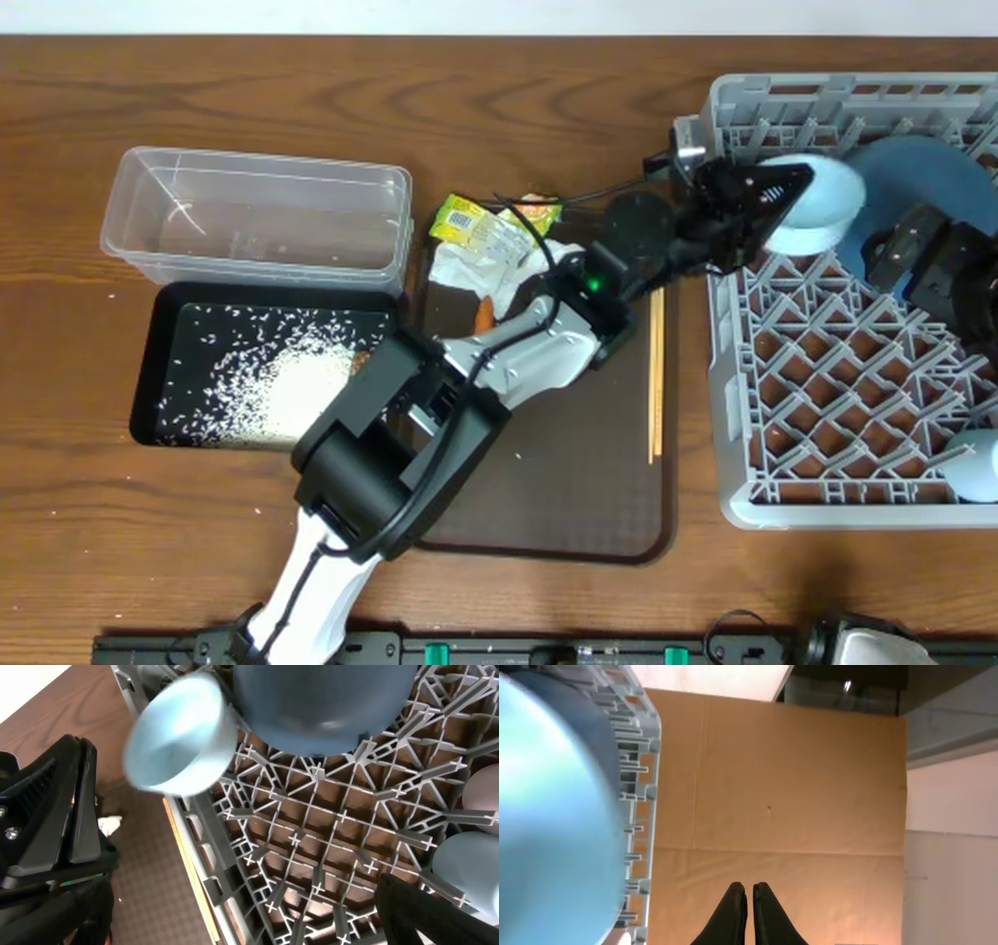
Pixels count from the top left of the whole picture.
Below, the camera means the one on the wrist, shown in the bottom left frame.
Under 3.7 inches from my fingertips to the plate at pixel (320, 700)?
no
